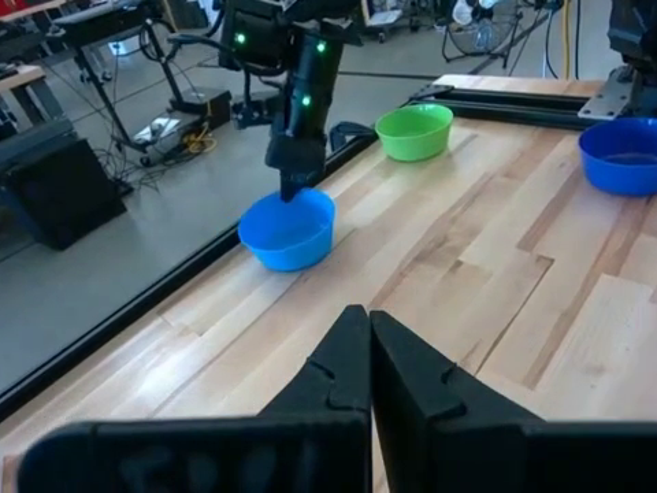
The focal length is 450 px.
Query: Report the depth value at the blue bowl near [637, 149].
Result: 54.5 centimetres
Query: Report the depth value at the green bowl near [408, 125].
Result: 71.5 centimetres
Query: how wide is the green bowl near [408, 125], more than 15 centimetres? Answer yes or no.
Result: no
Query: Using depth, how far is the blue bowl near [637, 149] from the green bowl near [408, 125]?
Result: 31.6 centimetres
